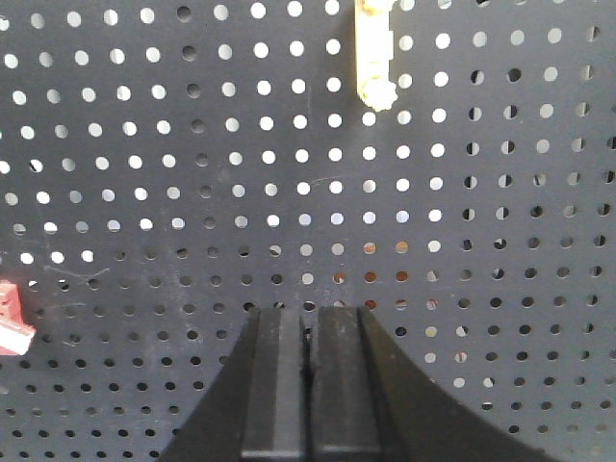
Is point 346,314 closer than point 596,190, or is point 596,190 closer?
point 346,314

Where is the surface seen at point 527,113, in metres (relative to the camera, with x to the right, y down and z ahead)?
(0.102, -0.048, 0.222)

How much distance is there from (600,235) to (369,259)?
0.115 meters

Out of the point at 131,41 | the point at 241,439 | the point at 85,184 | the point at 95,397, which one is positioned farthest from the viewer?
the point at 95,397

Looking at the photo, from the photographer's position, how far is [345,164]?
0.758ft

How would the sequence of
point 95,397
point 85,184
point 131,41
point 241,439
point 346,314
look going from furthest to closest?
point 95,397
point 85,184
point 131,41
point 346,314
point 241,439

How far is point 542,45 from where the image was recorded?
21.4 centimetres

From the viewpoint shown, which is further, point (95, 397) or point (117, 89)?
point (95, 397)

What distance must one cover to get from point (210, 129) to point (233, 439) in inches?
7.04

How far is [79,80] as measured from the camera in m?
0.224

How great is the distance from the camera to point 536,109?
0.222m

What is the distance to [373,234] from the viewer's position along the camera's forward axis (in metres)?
0.241

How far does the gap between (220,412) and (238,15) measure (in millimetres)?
183

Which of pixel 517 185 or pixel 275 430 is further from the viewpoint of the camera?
pixel 517 185

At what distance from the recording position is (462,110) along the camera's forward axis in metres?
0.222

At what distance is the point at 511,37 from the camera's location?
21.3cm

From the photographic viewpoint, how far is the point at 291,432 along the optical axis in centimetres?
7.4

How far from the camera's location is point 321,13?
21.2 centimetres

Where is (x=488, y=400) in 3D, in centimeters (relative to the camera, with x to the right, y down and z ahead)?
(10.1, 10.3, 26.9)

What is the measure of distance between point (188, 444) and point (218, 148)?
0.177m

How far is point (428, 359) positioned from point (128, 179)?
184mm

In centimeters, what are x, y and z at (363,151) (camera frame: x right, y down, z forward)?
(2.7, -3.1, 22.9)

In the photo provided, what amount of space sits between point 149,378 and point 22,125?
0.494 ft
